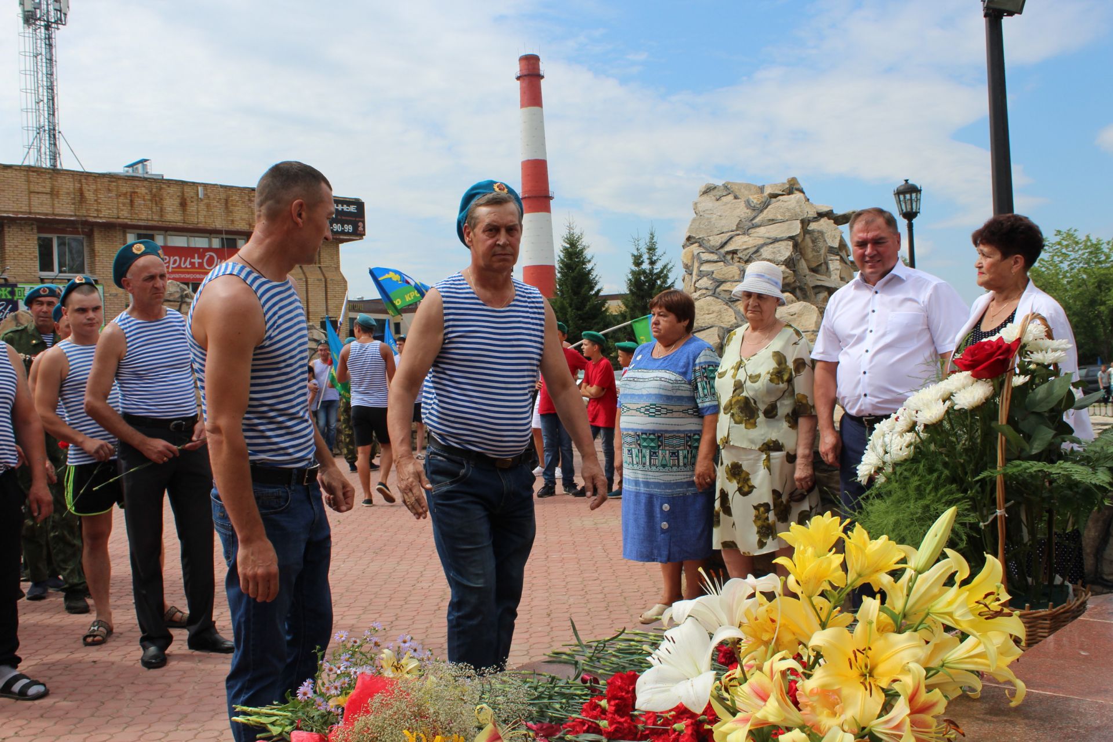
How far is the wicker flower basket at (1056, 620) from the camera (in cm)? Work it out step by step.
Endpoints: (1023, 623), (1090, 594)
Physical size ≈ 21.0 cm
Apparent size = √((1090 − 1023)² + (623 − 594)²) = 73 px
Focal length ≈ 890 px
Depth = focal length × physical size / apparent size = 890 × 21.0 / 73 = 256.0 cm
